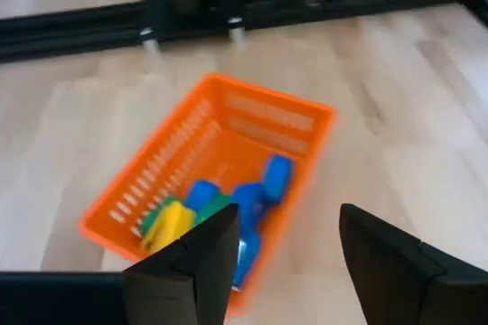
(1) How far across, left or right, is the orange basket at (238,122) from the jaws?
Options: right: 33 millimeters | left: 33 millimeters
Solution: left: 33 millimeters
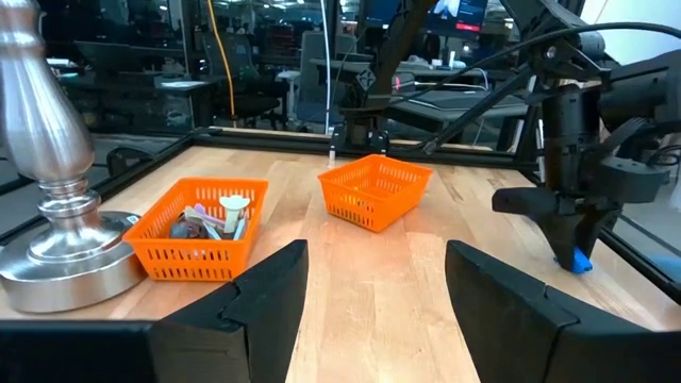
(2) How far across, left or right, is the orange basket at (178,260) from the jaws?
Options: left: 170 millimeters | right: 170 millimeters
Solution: left: 170 millimeters
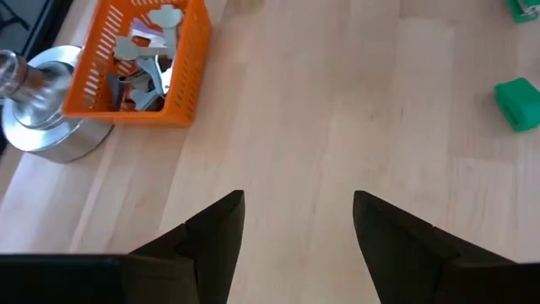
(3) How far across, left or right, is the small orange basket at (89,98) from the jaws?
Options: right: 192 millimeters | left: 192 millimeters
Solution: left: 192 millimeters
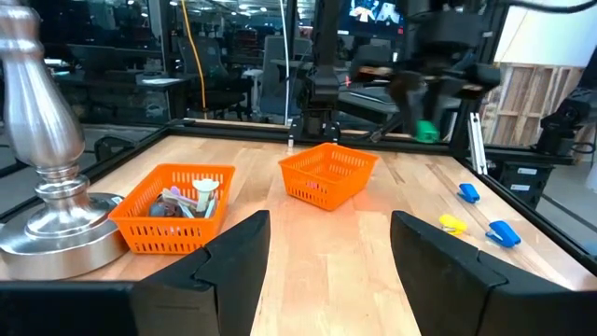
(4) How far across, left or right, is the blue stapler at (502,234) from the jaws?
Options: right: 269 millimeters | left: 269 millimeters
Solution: right: 269 millimeters
